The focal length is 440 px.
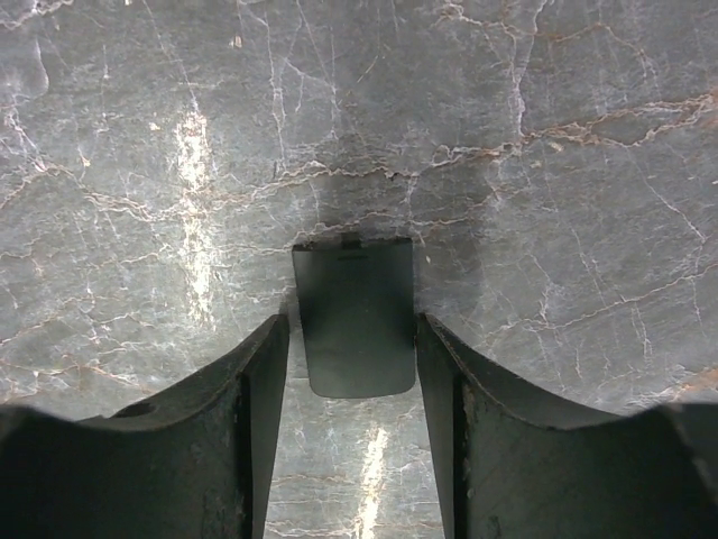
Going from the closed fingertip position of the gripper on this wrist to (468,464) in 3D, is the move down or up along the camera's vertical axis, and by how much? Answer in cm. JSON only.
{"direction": "down", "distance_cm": 1.9}

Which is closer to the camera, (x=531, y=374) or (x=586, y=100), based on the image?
(x=586, y=100)

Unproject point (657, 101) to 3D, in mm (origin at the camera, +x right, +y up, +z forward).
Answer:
(87, 49, 126)

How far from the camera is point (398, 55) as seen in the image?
122 millimetres

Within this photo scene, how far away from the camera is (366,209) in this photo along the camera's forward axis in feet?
0.453

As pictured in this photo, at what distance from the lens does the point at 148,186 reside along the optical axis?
0.446 ft

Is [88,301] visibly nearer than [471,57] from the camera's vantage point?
No

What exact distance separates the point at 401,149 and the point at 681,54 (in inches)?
3.22

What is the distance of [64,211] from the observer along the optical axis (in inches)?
5.47

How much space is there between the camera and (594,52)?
0.398 feet

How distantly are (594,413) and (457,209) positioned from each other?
0.266 feet

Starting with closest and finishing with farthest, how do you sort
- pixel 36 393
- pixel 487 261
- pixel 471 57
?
1. pixel 471 57
2. pixel 487 261
3. pixel 36 393

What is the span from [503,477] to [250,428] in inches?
2.14

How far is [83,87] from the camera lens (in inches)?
4.94

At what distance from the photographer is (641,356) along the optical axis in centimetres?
15.7

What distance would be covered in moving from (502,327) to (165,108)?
0.129m

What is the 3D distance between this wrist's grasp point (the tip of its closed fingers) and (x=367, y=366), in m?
0.017

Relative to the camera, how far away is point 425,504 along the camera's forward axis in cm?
18.4

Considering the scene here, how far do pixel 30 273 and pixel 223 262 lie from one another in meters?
0.067

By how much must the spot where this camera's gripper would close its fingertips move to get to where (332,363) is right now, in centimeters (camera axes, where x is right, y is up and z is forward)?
(-0.6, -1.4, 0.3)

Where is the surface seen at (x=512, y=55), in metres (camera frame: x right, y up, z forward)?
(0.043, 0.060, 0.122)

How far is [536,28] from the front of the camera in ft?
0.392

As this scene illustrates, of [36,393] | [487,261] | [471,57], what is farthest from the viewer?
[36,393]

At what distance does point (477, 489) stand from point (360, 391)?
8.2cm

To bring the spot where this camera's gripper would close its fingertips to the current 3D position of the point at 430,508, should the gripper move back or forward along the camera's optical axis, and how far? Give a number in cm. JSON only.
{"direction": "forward", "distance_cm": 3.5}

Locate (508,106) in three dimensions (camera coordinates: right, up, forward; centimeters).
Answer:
(4.4, 4.8, 12.7)
